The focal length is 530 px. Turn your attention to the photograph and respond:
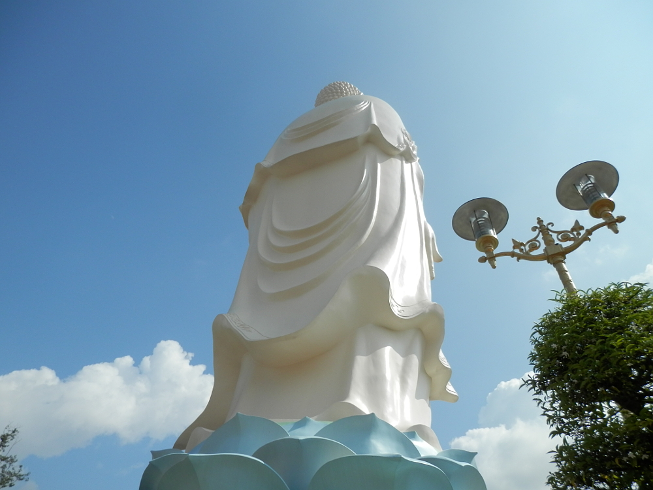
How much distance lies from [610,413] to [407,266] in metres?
1.64

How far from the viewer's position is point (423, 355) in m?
3.61

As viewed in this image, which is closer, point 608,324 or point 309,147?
point 608,324

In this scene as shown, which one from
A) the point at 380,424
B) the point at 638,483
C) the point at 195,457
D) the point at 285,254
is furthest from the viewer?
the point at 285,254

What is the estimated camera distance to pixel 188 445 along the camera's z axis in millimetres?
3281

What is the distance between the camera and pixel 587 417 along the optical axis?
10.8 ft

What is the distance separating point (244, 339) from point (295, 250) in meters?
0.97

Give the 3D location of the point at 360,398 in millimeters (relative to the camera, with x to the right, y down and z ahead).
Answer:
(188, 858, 2955)

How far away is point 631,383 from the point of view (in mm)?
3084

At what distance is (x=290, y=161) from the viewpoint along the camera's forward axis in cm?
487

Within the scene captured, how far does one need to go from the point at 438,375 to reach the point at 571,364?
88 centimetres

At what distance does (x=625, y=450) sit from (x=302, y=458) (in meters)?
1.97

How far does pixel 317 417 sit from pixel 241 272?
1922 mm

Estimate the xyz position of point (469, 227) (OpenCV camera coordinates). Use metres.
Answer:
(1.48, -0.19, 5.50)

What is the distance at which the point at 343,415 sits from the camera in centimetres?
276

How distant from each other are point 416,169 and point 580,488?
10.4 feet

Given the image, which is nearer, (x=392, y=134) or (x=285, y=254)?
(x=285, y=254)

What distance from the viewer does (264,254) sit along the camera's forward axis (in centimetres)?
437

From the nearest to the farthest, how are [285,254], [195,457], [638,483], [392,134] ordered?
[195,457] < [638,483] < [285,254] < [392,134]

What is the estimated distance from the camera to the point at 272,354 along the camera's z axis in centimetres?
341

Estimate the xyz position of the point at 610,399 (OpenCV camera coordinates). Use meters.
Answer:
(1.68, 0.91, 3.14)

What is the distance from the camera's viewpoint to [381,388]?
3.06m

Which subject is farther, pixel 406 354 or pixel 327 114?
pixel 327 114
